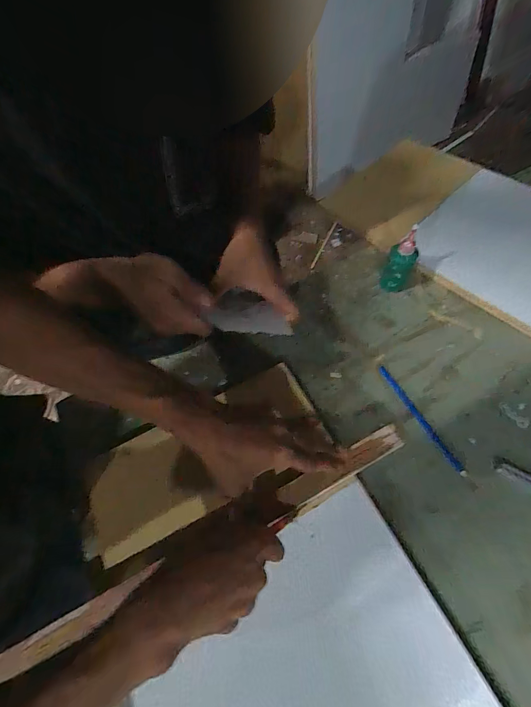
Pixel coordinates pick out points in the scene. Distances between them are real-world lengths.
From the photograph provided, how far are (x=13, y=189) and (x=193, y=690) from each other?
1.653 feet

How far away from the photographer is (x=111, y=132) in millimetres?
242

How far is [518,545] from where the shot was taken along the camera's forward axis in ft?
1.22

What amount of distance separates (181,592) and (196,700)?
166mm

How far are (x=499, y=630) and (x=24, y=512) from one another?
1.766ft

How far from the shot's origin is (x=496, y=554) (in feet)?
1.22

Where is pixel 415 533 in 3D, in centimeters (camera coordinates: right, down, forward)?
(16.9, 20.2, 38.5)

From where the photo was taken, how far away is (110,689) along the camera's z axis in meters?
0.23

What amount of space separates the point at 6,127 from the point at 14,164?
1.27 inches

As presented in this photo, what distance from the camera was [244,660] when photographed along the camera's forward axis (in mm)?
347

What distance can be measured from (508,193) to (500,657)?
25.14 inches

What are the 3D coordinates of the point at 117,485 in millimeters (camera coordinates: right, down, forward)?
(-186, 163, 413)

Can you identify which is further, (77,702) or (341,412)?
(341,412)

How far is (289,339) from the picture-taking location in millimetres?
506

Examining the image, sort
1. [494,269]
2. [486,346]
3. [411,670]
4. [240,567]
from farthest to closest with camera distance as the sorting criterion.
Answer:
[494,269], [486,346], [411,670], [240,567]

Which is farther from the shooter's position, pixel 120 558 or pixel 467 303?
pixel 467 303

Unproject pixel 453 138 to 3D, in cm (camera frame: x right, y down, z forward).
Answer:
(111.9, -129.2, 186.9)

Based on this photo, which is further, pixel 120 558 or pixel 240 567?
pixel 120 558

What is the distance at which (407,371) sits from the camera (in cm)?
47.6

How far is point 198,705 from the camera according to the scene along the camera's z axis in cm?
33.4

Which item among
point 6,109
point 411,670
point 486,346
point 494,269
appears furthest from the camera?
point 494,269

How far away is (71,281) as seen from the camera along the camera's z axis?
0.34 metres

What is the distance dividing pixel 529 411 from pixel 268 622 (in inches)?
15.96
